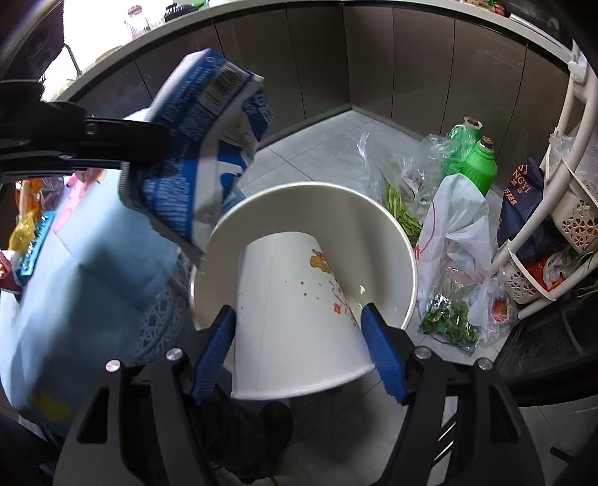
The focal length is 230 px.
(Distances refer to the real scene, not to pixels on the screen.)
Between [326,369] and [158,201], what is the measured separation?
0.102 metres

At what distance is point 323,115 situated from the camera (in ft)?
3.882

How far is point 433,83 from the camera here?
68.5 centimetres

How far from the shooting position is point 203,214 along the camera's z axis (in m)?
0.101

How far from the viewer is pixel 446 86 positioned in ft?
2.098

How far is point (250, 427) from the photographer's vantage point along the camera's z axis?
0.280m

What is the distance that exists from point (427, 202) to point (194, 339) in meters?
0.725

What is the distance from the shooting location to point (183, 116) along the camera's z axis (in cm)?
8.8

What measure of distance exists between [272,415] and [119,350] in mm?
494

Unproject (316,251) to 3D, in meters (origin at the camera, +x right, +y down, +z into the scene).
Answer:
(0.010, 0.002, 0.136)

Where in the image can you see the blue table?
(93, 283)

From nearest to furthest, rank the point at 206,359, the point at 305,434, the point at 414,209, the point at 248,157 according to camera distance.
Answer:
the point at 206,359 → the point at 248,157 → the point at 305,434 → the point at 414,209

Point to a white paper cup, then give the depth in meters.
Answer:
[295,318], 0.101 meters

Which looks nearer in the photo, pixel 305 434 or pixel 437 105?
pixel 305 434

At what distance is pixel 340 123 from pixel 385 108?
28.2cm

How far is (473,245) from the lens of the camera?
490mm

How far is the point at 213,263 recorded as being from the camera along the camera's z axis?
0.723ft

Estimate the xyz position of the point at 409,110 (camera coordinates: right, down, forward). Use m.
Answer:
(0.553, -0.699, 0.916)
